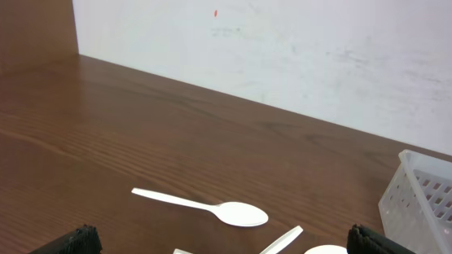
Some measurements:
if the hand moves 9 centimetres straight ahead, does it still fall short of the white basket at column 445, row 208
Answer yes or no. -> yes
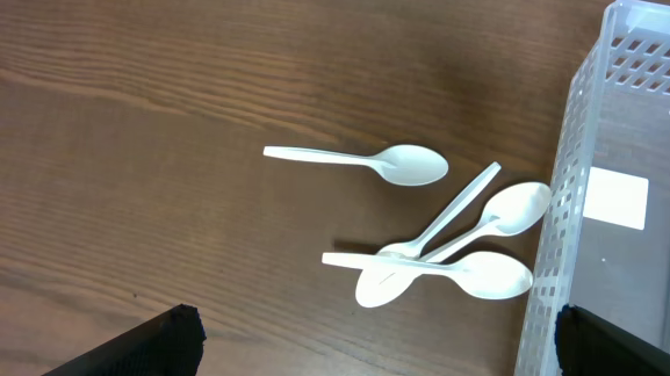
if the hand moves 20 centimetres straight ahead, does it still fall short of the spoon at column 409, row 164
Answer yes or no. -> yes
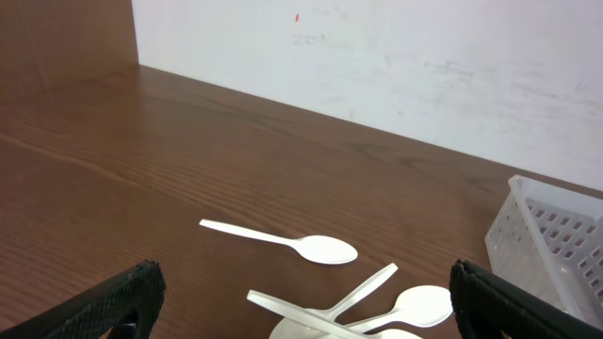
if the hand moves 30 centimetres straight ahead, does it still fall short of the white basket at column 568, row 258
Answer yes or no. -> no
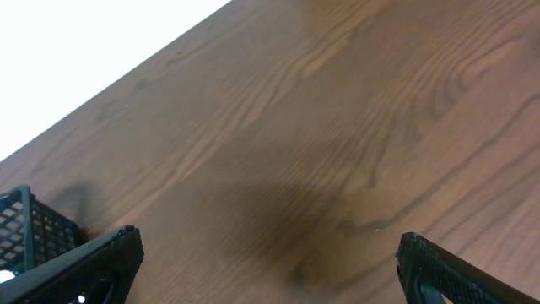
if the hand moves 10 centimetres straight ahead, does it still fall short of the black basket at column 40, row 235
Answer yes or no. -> yes
